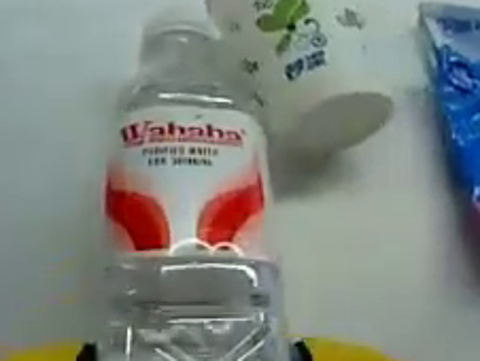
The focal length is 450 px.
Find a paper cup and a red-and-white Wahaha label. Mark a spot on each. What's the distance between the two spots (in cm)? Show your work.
Paper cup: at (285, 11), depth ≈ 17.1 cm
Red-and-white Wahaha label: at (190, 166), depth ≈ 12.4 cm
Gap in the image plane ≈ 7.1 cm
Depth gap = 17.1 − 12.4 = 4.7 cm
Straight-line distance = √(gap in the image plane² + depth gap²) = √(7.1² + 4.7²) = 8.5 cm
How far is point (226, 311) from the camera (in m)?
0.10
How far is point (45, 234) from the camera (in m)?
0.17
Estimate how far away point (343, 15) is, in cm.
17.2
